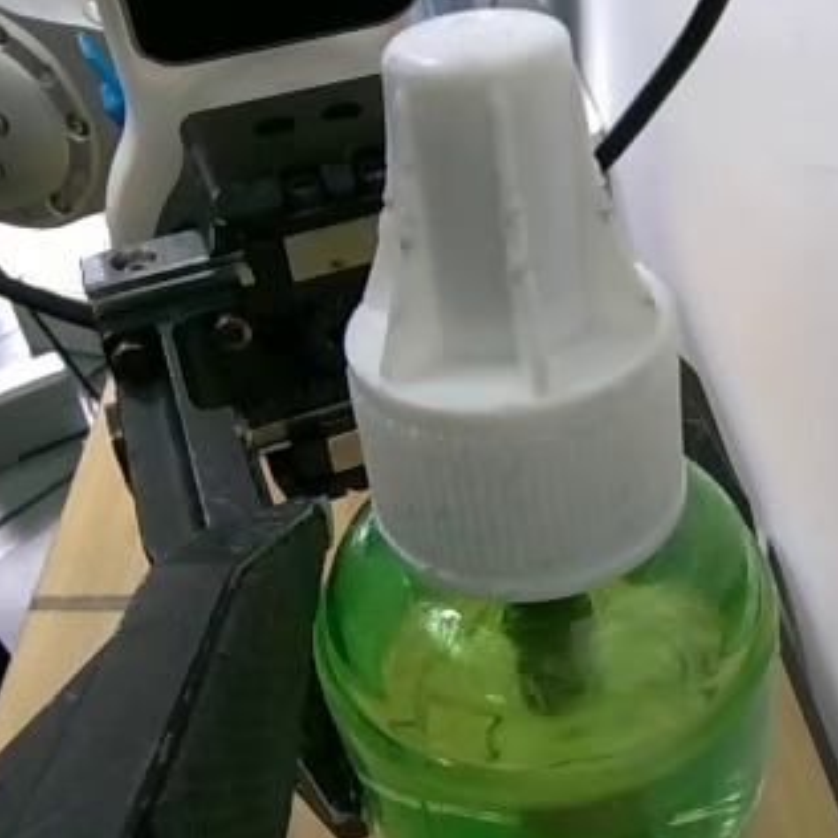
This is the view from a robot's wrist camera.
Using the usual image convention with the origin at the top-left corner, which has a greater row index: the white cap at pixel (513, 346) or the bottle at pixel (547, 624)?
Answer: the bottle
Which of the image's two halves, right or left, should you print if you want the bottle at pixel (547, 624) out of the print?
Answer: left
